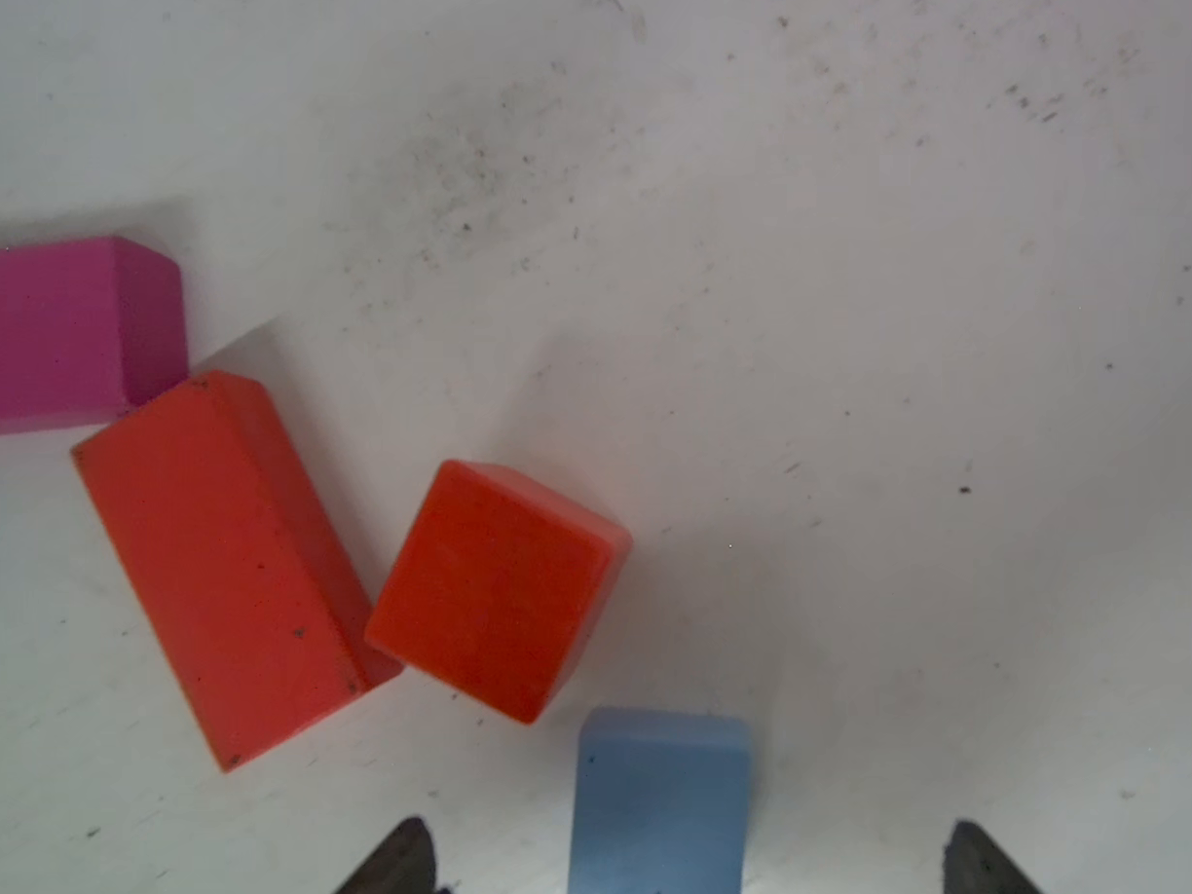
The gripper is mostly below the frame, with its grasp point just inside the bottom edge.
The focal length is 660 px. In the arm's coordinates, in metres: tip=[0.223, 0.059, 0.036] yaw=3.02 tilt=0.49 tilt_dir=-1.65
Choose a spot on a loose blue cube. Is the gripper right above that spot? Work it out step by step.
Loose blue cube: at (662, 809)
Where the gripper would land: (701, 801)
Gap right in the picture ≈ -0.006 m
Gap up in the picture ≈ -0.002 m
Picture right, in the arm's axes = (cos(yaw), sin(yaw)) = (cos(3.02), sin(3.02)) = (-0.993, 0.121)
Picture up, in the arm's axes = (-sin(yaw), cos(yaw)) = (-0.121, -0.993)
Move = gap right × picture right + gap up × picture up = -0.006 × (-0.993, 0.121) + (-0.002) × (-0.121, -0.993) = (0.006, 0.001) m
Goal = tip + move = (0.223, 0.059) + (0.006, 0.001) = (0.229, 0.060) m
Length of the move = √(0.006² + 0.001²) = 0.006 m
Lined up (within 0.02 m)? 0.006 < 0.02, so yes
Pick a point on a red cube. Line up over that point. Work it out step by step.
Red cube: at (495, 587)
Where the gripper would land: (701, 801)
Gap right in the picture ≈ -0.033 m
Gap up in the picture ≈ 0.035 m
Picture right, in the arm's axes = (cos(yaw), sin(yaw)) = (cos(3.02), sin(3.02)) = (-0.993, 0.121)
Picture up, in the arm's axes = (-sin(yaw), cos(yaw)) = (-0.121, -0.993)
Move = gap right × picture right + gap up × picture up = -0.033 × (-0.993, 0.121) + 0.035 × (-0.121, -0.993) = (0.029, -0.039) m
Goal = tip + move = (0.223, 0.059) + (0.029, -0.039) = (0.252, 0.020) m
Length of the move = √(0.029² + (-0.039)²) = 0.049 m
Lined up before the move (within 0.02 m)? 0.049 ≥ 0.02, so no
